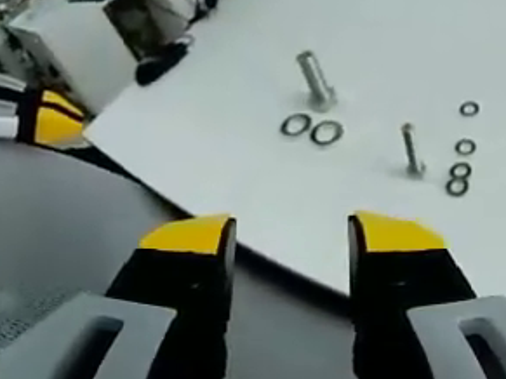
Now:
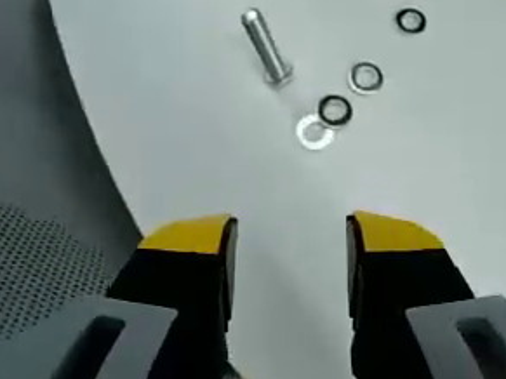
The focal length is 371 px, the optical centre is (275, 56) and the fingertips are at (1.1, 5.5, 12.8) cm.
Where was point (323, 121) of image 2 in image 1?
[453, 194]
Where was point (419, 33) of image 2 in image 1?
[478, 115]
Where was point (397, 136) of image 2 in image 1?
[504, 192]
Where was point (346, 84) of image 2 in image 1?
[456, 158]
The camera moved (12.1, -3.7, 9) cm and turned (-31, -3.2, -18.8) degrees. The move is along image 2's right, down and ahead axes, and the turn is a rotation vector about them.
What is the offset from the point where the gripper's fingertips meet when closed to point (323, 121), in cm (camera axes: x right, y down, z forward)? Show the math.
Same point in image 1: (453, 194)
Lens distortion: too large to triangulate
Depth ≈ 19.1 cm
Right of the camera = (x − centre x) × depth ÷ focal length = (323 − 275) × 19.1 ÷ 371 = 2.5 cm
Down from the camera = (y − centre y) × depth ÷ focal length = (121 − 56) × 19.1 ÷ 371 = 3.3 cm
From the fingertips = (right, down, depth) − fingertips = (2.5, 3.3, 19.1) − (1.1, 5.5, 12.8) = (1.4, -2.2, 6.3) cm
Is that point where the fingertips would close? no
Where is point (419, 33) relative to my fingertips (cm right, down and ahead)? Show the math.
Same point in image 1: (478, 115)
Lens distortion: too large to triangulate
Depth ≈ 20.4 cm
Right of the camera ≈ 8.4 cm
Down from the camera ≈ -1.3 cm
From the fingertips = (right, down, depth) − fingertips = (8.4, -1.3, 20.4) − (1.1, 5.5, 12.8) = (7.3, -6.8, 7.6) cm
Is that point where the fingertips would close? no
